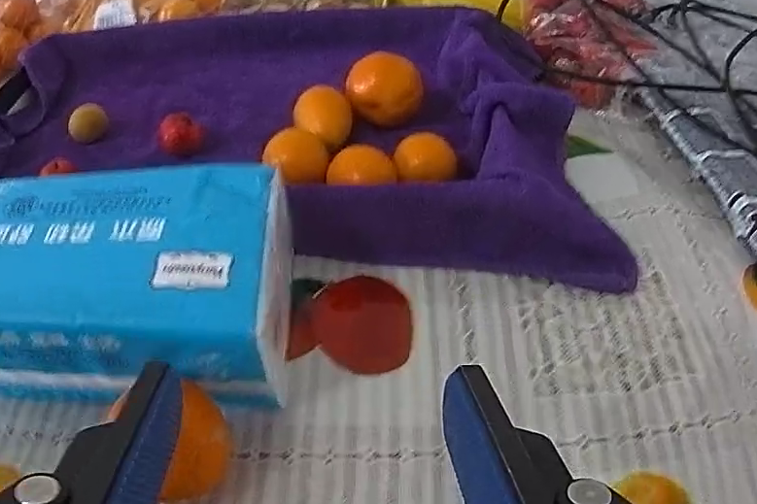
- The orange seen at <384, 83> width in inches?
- 1.7 inches.
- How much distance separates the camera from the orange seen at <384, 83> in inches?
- 12.7 inches.
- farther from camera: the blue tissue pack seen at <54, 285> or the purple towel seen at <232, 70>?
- The purple towel.
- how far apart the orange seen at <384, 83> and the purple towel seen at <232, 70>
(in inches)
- 5.6 inches.
